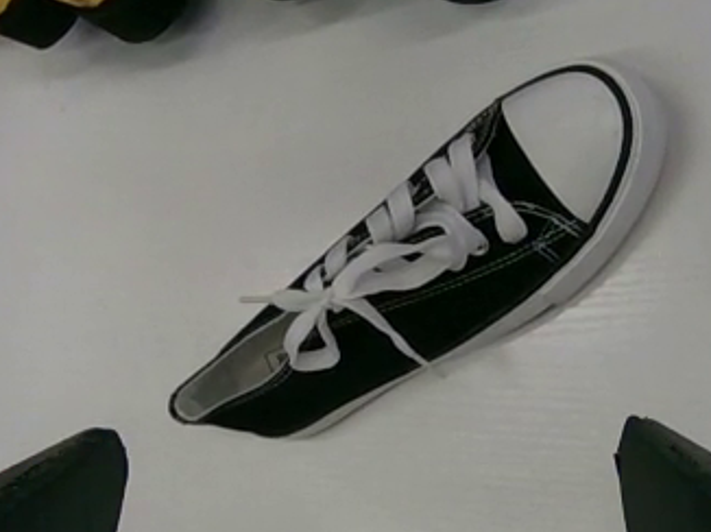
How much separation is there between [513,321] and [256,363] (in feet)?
0.40

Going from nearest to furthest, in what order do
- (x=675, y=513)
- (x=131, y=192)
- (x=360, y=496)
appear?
1. (x=675, y=513)
2. (x=360, y=496)
3. (x=131, y=192)

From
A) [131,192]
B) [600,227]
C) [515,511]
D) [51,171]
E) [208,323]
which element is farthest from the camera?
[51,171]

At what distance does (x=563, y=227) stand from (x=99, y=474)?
269 millimetres

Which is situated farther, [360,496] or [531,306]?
[360,496]

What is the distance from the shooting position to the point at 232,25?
1.681ft

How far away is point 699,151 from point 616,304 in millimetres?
76

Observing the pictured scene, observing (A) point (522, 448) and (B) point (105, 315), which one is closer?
(A) point (522, 448)

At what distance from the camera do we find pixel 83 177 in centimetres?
55.8

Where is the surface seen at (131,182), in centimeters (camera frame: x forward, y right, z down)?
(53.8, -13.6, -5.0)

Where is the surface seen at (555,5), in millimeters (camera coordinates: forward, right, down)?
(418, 96, -124)

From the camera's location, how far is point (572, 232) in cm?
36.7

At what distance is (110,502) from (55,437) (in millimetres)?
438

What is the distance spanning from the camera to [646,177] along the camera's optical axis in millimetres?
364

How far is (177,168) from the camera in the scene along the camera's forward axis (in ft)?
1.71

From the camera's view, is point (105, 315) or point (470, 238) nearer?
point (470, 238)

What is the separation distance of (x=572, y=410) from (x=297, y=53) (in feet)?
0.81

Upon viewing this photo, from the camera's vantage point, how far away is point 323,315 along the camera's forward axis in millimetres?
371

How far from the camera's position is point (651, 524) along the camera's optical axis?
0.417 ft

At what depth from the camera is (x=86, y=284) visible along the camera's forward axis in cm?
54.8

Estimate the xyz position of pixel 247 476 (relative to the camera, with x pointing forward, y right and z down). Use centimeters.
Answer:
(47.5, -6.0, 11.7)

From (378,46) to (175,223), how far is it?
158 mm

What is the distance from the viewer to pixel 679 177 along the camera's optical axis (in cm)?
38.0
